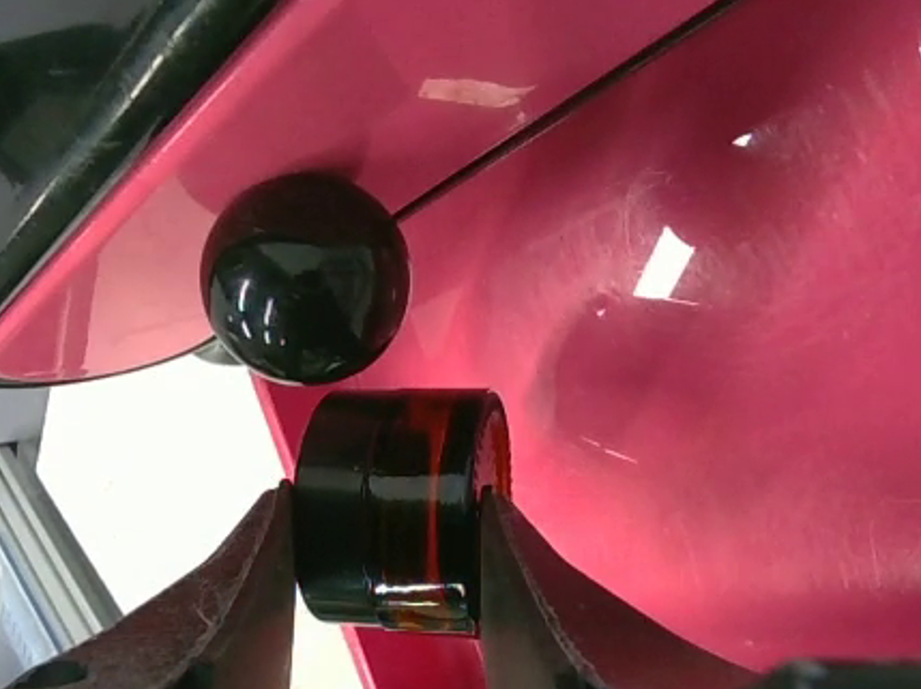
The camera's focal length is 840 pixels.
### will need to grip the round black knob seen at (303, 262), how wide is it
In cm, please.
2.9

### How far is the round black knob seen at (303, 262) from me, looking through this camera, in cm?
11.3

